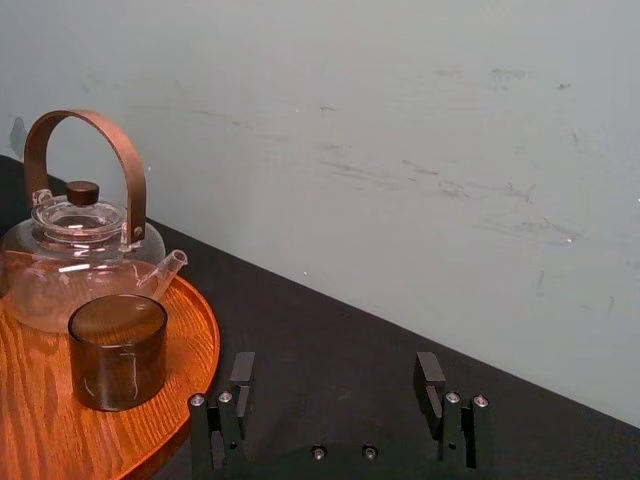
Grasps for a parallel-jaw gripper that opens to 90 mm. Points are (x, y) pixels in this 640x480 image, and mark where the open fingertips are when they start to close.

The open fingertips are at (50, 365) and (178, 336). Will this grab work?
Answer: Yes

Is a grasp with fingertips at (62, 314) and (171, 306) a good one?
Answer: No

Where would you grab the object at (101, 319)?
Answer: [[51, 352], [179, 340]]

